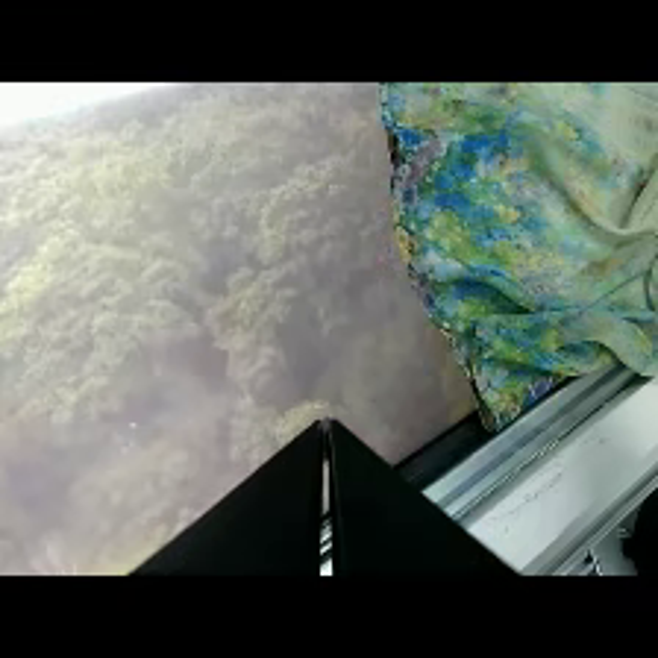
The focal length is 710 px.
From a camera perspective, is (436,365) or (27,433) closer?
(27,433)

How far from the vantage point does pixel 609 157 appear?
2.140 feet

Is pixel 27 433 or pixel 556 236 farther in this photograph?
pixel 556 236

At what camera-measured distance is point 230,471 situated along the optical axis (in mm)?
459

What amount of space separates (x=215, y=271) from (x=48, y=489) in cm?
16.9

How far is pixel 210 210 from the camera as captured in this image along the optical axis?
0.465 m

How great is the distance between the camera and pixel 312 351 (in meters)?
0.496

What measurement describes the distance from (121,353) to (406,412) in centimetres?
22.0

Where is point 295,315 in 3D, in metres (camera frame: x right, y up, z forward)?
(-0.008, 0.017, 0.491)

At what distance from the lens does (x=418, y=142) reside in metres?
0.554

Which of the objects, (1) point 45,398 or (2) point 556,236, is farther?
(2) point 556,236

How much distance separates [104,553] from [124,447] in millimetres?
63

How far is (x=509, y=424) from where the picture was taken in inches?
22.91

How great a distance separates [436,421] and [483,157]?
225 millimetres

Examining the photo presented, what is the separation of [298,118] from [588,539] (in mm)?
425

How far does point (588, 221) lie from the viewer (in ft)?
2.117

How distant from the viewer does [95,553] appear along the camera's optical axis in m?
0.414

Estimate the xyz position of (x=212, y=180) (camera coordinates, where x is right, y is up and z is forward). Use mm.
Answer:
(-62, 106, 466)

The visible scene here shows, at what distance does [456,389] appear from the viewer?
1.840 feet

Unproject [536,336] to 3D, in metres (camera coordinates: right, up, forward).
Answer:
(0.194, 0.004, 0.599)

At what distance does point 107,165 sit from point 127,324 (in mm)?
99
